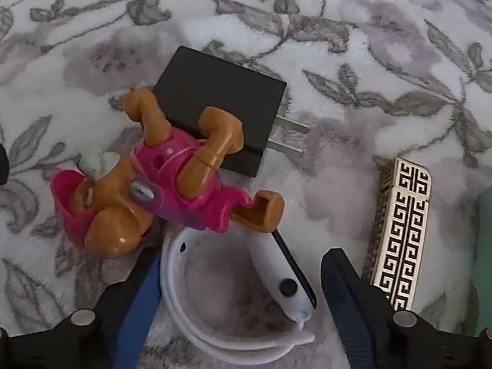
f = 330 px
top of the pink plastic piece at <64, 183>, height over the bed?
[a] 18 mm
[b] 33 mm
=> b
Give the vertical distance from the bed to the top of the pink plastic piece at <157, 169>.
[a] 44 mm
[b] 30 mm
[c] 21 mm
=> a
